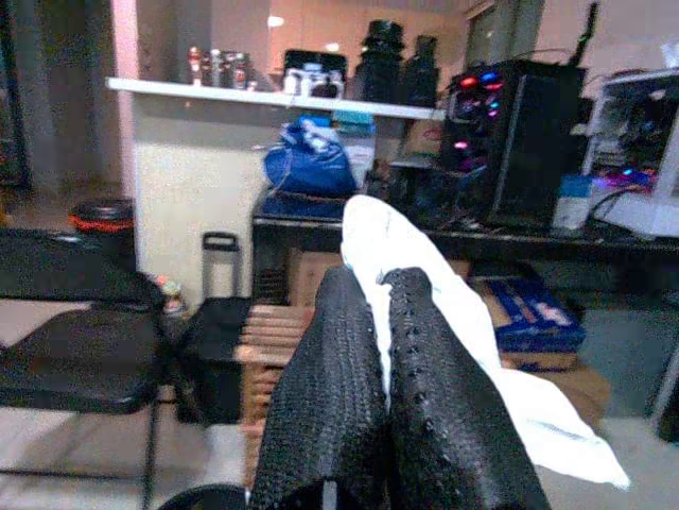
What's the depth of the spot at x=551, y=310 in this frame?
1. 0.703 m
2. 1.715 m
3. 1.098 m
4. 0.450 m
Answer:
3
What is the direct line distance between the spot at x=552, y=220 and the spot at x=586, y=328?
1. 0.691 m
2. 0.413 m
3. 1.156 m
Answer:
2
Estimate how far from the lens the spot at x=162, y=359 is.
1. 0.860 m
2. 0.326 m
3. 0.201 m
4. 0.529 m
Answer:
1
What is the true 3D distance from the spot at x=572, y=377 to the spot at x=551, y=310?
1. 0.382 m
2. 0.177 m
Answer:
2
